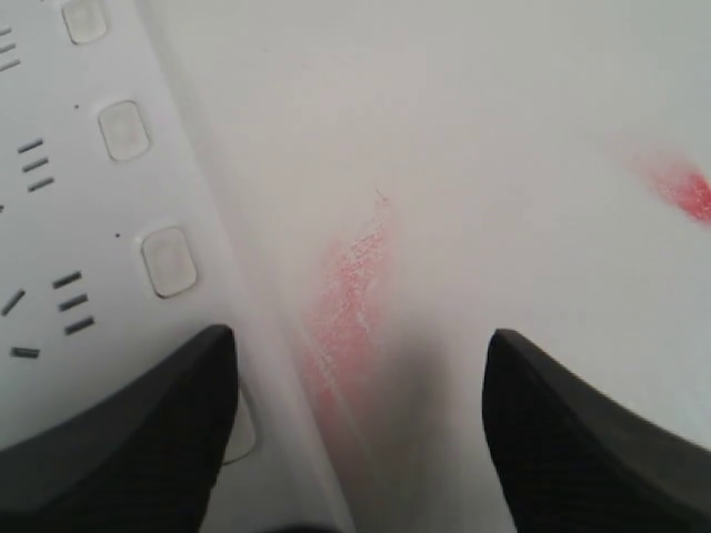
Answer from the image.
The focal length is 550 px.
To get the tool pointing straight at the endmost switch at column 167, row 252, which way do I go and by how much?
Left 4.9 cm and up 2.3 cm.

Along the tool's pointing axis, how far past the tip is the endmost switch at column 167, row 252?
3.1 cm.

